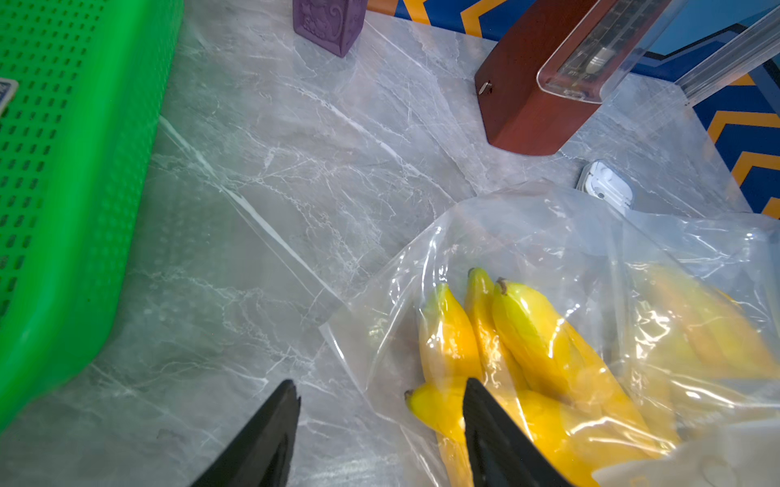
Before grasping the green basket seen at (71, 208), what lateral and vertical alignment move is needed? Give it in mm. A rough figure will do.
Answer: 105 to the left / 55 up
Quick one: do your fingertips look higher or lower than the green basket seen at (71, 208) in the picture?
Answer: lower
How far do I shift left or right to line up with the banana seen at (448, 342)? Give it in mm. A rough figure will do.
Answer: 39 to the right
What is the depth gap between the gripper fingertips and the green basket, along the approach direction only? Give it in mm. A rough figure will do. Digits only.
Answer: 24
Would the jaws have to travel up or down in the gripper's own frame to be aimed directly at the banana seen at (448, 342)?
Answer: down
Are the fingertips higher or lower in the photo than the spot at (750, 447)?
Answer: higher
